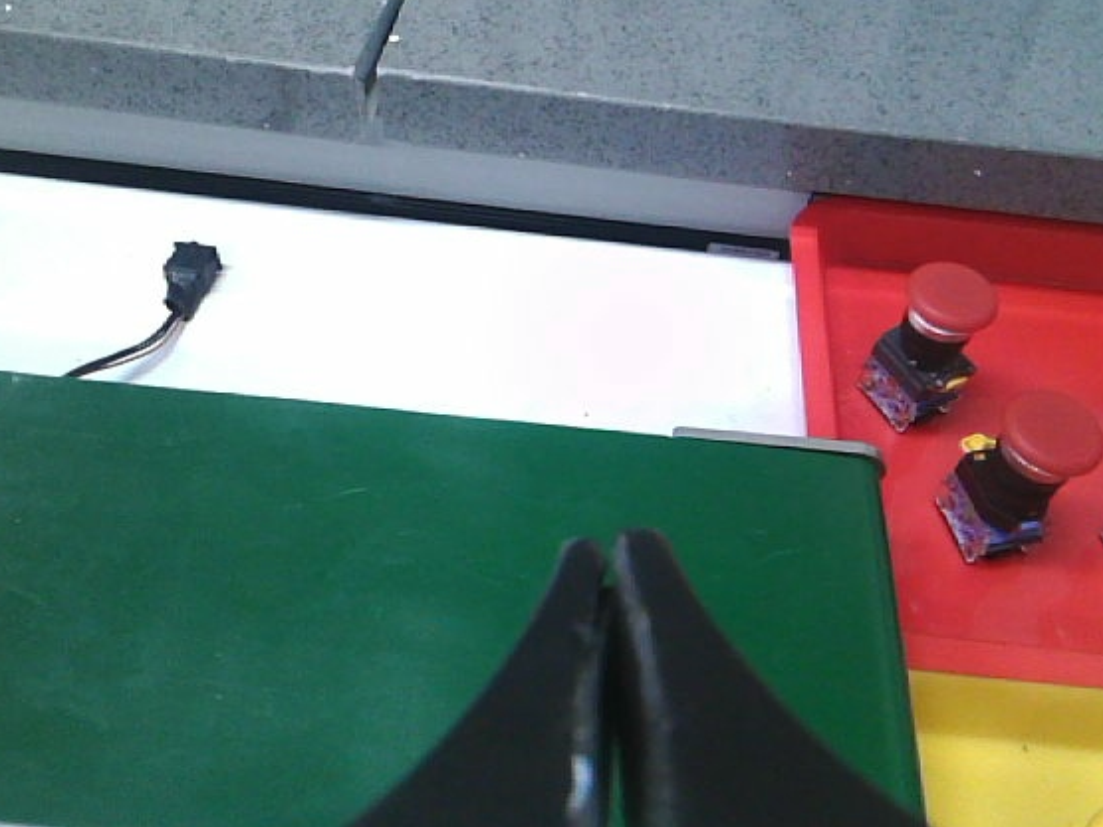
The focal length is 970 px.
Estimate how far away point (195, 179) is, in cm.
53.6
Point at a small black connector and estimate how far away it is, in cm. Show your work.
Pixel: (193, 268)
Edges: (171, 309), (204, 244)
Size in the image = √((204 - 171)² + (309 - 244)²) = 73 px
Real size ≈ 3.8 cm
Distance from the camera = focal length · real size / size in the image = 970 · 3.8 / 73 = 50.5 cm
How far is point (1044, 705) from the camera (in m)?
0.351
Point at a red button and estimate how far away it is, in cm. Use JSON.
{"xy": [1052, 437], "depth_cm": 36.0}
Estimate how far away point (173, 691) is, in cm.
28.9
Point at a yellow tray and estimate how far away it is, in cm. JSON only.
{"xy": [1020, 756], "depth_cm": 35.8}
